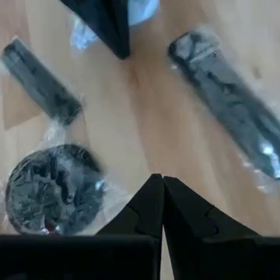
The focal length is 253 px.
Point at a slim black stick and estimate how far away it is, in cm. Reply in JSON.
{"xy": [39, 81], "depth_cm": 24.4}
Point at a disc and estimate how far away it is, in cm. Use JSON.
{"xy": [54, 189], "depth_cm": 20.5}
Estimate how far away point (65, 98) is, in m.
0.228
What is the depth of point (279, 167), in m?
0.158
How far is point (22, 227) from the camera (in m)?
0.211
